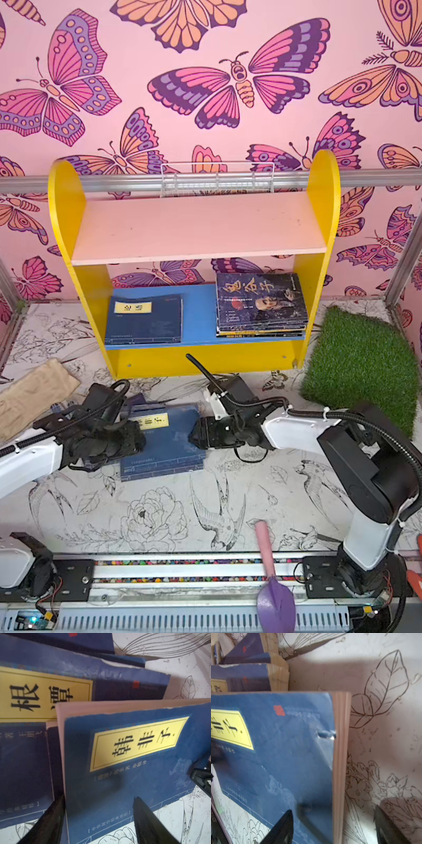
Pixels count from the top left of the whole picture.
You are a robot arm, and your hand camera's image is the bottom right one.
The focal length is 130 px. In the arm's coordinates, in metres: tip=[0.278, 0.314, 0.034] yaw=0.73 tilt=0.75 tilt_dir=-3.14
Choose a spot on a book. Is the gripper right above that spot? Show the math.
Book: at (282, 750)
Where the gripper would land: (332, 817)
Error right in the picture ≈ -0.019 m
Error up in the picture ≈ 0.046 m
Picture right, in the arm's axes = (cos(yaw), sin(yaw)) = (cos(0.73), sin(0.73)) = (0.745, 0.667)
Picture up, in the arm's axes = (-sin(yaw), cos(yaw)) = (-0.667, 0.745)
Move = error right × picture right + error up × picture up = -0.019 × (0.745, 0.667) + 0.046 × (-0.667, 0.745) = (-0.045, 0.022) m
Target = tip + move = (0.278, 0.314) + (-0.045, 0.022) = (0.233, 0.336) m
Distance to move = √((-0.045)² + 0.022²) = 0.050 m
Lined up (within 0.02 m)? 0.050 ≥ 0.02, so no
